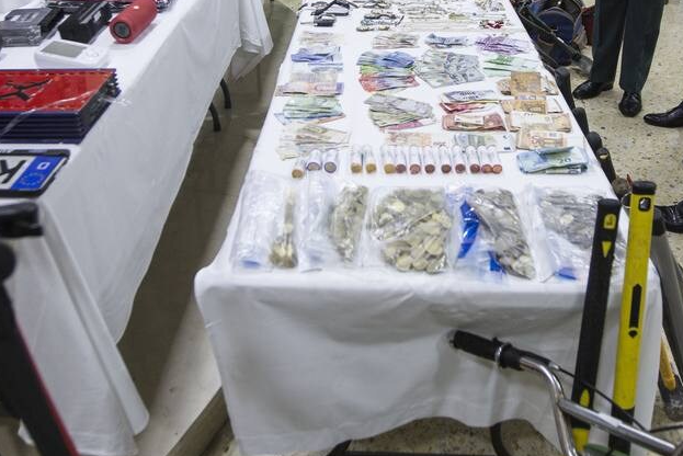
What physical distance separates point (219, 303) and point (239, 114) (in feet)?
7.26

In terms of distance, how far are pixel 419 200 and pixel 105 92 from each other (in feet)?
2.33

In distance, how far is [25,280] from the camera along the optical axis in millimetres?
1135

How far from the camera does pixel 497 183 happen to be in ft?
4.63

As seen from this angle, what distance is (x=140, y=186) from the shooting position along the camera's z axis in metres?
1.57

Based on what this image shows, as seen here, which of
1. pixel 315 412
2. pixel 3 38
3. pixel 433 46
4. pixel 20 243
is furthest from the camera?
pixel 433 46

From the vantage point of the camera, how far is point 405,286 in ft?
3.82

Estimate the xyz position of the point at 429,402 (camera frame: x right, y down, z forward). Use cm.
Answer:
(16, 32, 134)

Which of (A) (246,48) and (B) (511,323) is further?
(A) (246,48)

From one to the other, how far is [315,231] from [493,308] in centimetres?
34

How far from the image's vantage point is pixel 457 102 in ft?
5.59

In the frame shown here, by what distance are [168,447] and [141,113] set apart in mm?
776

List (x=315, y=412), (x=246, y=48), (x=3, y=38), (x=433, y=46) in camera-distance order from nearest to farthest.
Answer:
(x=315, y=412) → (x=3, y=38) → (x=433, y=46) → (x=246, y=48)

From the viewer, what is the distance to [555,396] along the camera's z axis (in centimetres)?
106

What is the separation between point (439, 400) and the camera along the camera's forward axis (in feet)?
4.37

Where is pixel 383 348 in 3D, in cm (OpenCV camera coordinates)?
(7, 21, 126)

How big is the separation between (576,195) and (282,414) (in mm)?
707

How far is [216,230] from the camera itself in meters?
2.45

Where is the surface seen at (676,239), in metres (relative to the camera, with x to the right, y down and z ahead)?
(1.15, 0.03, 2.43)

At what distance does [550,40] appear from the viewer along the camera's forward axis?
3365 mm

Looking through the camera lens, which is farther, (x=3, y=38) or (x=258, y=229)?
(x=3, y=38)

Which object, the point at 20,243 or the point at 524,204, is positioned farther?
the point at 524,204

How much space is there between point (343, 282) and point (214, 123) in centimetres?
207
